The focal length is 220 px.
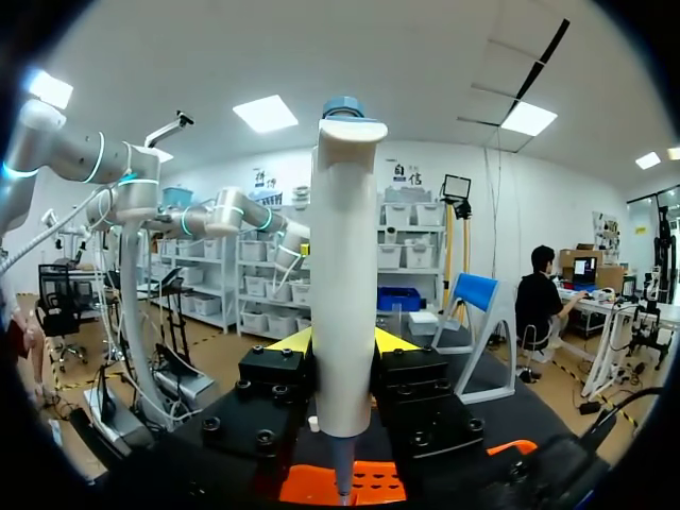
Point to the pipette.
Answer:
[343, 266]

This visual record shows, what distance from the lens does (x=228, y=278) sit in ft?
9.40

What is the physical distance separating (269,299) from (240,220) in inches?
69.83

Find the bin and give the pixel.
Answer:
[372,483]

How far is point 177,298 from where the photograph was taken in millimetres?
1475

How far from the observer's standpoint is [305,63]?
1383 millimetres

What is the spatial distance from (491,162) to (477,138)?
0.41 metres

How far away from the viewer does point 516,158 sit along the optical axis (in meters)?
2.40

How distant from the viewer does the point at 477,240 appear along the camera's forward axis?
97.28 inches

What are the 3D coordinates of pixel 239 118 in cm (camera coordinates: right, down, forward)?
(-126.5, -156.4, 216.3)

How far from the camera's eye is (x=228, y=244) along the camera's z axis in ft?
9.33

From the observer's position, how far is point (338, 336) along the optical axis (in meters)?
0.08

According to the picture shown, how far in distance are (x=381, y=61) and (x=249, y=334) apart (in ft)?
10.84

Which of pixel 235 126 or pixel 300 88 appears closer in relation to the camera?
pixel 300 88

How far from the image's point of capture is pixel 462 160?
2560 millimetres

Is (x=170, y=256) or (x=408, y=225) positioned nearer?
(x=408, y=225)

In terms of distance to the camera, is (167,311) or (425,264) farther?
(167,311)

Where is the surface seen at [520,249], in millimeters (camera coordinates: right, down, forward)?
(2372, 14, 2350)

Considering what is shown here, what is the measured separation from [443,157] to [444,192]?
1098mm
